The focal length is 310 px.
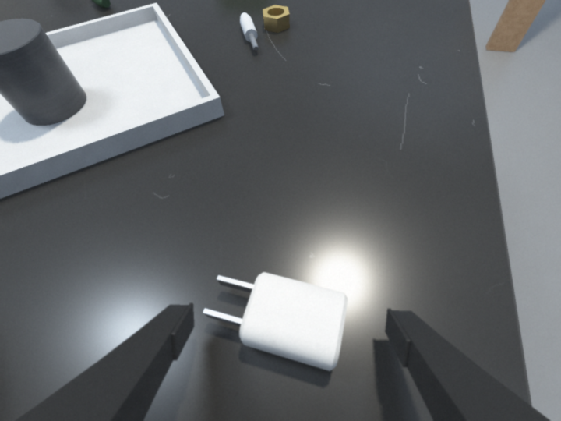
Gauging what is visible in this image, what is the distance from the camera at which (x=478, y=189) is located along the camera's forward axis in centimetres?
14.5

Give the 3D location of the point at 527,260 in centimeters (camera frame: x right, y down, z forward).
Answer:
(69.9, 14.2, 86.4)

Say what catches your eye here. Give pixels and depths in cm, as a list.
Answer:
- nut [276,21]: 22.6 cm
- cylinder [36,75]: 16.1 cm
- tray [118,93]: 19.5 cm
- plug [290,319]: 10.0 cm

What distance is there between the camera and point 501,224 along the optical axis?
134 millimetres

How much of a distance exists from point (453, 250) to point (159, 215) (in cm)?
13.2

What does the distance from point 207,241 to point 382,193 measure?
0.278 feet

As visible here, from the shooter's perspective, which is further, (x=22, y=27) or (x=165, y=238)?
(x=22, y=27)

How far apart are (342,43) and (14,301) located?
9.45 inches

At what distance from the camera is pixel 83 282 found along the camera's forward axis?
12.9cm

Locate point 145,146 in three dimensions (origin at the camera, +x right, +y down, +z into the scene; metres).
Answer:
(-0.076, -0.036, 0.172)

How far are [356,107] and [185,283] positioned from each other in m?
0.136

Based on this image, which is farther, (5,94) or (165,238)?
(5,94)

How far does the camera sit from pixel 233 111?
0.606 feet

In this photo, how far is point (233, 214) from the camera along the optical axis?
0.144 meters

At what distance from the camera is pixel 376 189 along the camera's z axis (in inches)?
5.82

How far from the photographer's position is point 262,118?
0.180 metres

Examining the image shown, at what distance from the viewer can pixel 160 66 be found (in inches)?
8.27

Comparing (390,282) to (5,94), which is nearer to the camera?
(390,282)
